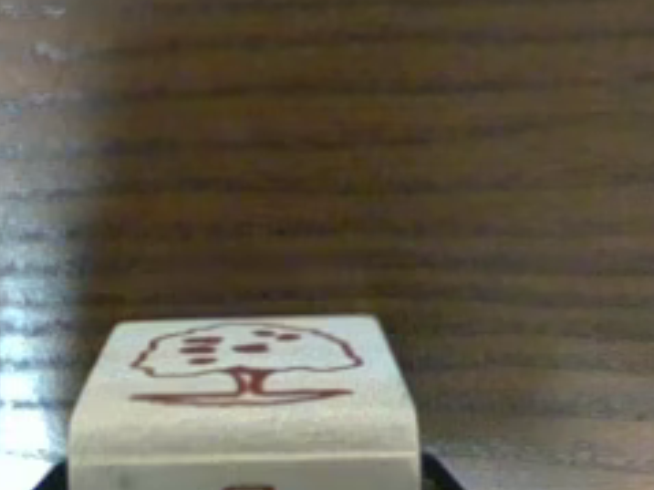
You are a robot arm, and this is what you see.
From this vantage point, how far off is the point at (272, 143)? The depth is 10.2 centimetres.
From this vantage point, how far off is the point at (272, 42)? The depth is 10.0 centimetres.
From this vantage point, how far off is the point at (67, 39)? The depth is 9.8 centimetres.
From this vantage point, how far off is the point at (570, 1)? The depth is 10.2 centimetres.
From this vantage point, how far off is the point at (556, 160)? The depth is 10.5 centimetres.
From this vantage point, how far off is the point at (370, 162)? The depth is 10.3 centimetres.
